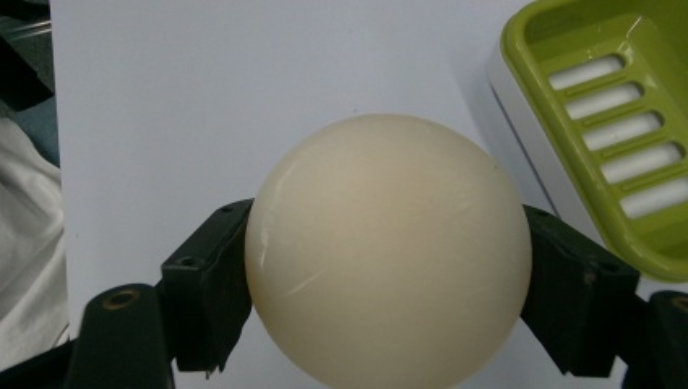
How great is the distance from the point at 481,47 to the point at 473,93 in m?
0.029

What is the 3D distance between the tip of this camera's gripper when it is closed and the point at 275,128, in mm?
98

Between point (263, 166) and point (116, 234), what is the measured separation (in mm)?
82

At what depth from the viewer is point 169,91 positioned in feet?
0.655

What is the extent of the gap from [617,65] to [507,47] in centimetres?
6.9

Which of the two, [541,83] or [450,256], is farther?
[541,83]

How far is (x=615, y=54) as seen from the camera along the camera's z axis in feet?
0.578

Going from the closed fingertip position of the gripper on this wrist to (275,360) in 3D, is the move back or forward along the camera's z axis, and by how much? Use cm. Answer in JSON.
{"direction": "forward", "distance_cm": 4.4}

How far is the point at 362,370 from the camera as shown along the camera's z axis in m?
0.074

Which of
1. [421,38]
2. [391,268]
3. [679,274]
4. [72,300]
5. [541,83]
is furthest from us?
[421,38]

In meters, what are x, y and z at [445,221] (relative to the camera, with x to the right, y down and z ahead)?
(0.021, 0.006, 0.073)

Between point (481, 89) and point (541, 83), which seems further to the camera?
point (481, 89)

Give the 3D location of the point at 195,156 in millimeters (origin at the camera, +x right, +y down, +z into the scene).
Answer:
(-79, -20, 187)

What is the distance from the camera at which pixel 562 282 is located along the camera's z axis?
0.237ft

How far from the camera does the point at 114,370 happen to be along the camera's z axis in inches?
1.88

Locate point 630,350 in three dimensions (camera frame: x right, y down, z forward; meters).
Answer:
(0.053, 0.029, 0.064)

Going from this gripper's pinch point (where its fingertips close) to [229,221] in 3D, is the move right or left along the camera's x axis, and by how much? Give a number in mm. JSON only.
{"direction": "left", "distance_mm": 35}

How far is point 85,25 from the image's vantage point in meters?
0.217

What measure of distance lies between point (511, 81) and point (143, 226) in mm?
191

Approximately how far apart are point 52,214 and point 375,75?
0.273m

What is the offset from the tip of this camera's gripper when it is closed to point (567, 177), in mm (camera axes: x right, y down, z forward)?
(84, -13, 33)

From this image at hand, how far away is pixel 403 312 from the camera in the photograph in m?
0.073

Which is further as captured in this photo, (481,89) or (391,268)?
(481,89)

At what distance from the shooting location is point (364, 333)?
7.3 centimetres

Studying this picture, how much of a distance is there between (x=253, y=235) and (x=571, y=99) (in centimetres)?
17.0

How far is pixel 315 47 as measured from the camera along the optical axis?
0.662 feet

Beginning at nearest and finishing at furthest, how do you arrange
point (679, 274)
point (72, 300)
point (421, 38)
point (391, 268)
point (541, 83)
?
point (391, 268) → point (679, 274) → point (541, 83) → point (72, 300) → point (421, 38)
